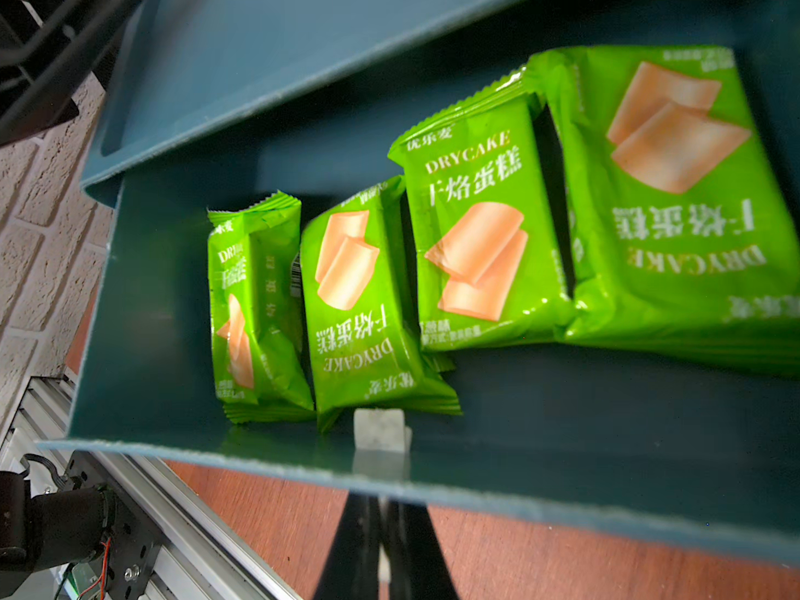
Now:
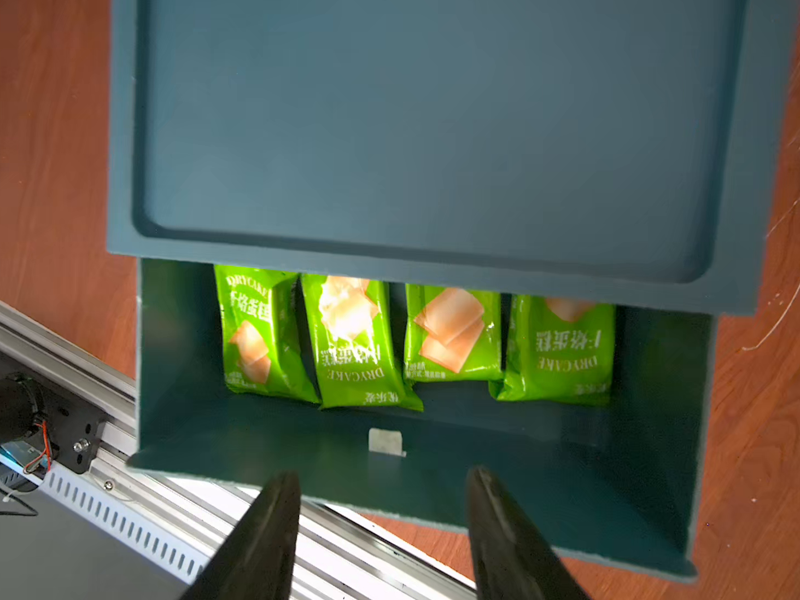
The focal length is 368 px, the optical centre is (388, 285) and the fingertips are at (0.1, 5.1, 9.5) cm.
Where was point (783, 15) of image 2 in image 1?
out of view
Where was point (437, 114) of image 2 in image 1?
out of view
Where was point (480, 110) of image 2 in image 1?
out of view
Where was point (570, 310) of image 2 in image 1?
[672, 172]
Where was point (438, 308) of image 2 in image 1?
[460, 237]
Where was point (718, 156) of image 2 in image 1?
out of view
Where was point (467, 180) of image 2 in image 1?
out of view
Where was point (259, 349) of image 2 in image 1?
[238, 324]
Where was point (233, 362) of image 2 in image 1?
[224, 366]
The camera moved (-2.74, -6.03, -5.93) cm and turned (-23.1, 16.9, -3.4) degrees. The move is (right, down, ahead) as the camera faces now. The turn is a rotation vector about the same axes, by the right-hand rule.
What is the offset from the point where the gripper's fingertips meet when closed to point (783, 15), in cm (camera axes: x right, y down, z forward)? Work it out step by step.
Match in image 1: out of view, so can't triangulate
Estimated depth ≈ 8.3 cm
Right of the camera ≈ 9.0 cm
Down from the camera ≈ -5.7 cm
From the fingertips = (right, down, depth) - fingertips = (9.0, -5.7, 8.3) - (0.1, 5.1, 9.5) = (8.9, -10.8, -1.2) cm
If I closed now, would that point be between the fingertips? no
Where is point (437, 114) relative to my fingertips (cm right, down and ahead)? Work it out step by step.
Match in image 1: out of view, so can't triangulate
Estimated depth ≈ 10.1 cm
Right of the camera ≈ 1.4 cm
Down from the camera ≈ -4.4 cm
From the fingertips = (right, down, depth) - fingertips = (1.4, -4.4, 10.1) - (0.1, 5.1, 9.5) = (1.3, -9.5, 0.6) cm
If I closed now, would that point be between the fingertips? no
